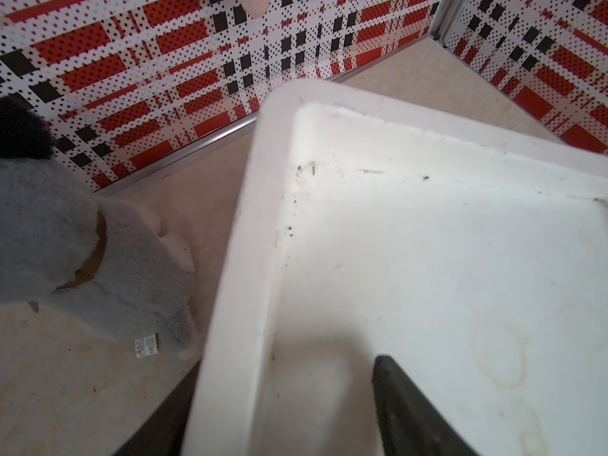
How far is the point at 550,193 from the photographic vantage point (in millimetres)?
148

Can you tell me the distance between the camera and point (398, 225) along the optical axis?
0.12 meters

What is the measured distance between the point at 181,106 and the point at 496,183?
436 millimetres

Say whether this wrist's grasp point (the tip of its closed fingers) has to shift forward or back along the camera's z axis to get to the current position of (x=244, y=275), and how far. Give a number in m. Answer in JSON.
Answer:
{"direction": "back", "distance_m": 0.021}

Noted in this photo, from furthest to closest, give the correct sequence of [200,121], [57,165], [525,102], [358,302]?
1. [525,102]
2. [200,121]
3. [57,165]
4. [358,302]

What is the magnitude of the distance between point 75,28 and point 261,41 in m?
0.24

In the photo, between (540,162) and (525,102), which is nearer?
(540,162)

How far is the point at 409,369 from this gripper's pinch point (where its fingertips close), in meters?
0.04

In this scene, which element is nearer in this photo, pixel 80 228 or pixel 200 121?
pixel 80 228

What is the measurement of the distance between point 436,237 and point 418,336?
4.5cm

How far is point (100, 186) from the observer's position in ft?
1.37

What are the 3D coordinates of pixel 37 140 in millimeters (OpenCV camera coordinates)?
(-197, -60, 180)

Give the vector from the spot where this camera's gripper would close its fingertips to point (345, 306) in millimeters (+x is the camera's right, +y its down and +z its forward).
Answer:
(21, -20, 10)

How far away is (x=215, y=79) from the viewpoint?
0.41 m

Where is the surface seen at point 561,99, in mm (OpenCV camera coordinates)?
(504, -236, 519)

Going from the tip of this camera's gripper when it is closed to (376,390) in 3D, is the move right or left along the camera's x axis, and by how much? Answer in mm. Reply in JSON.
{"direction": "right", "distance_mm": 30}

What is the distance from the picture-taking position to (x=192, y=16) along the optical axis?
0.32 metres

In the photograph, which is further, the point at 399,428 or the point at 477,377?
the point at 477,377

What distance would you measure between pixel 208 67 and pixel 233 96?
72 millimetres

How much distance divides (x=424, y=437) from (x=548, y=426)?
88 millimetres

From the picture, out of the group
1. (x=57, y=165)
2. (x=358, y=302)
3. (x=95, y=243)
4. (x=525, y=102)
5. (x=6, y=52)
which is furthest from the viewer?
(x=525, y=102)

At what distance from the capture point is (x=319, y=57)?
509 millimetres

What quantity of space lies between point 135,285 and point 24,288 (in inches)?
3.14

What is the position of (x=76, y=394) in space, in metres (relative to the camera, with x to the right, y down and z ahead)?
(-0.267, 0.182, 0.290)

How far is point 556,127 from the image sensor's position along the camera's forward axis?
547 mm

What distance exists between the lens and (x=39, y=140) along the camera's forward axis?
18.1 centimetres

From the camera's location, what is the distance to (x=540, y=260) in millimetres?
135
